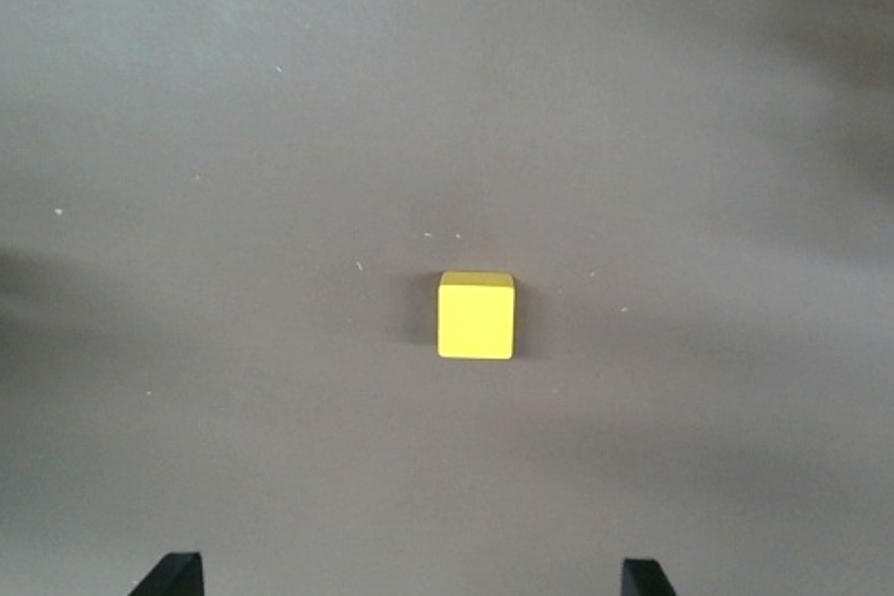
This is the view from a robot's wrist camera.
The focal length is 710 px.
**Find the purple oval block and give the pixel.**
Not in frame

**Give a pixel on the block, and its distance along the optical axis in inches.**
x=477, y=317, 18in

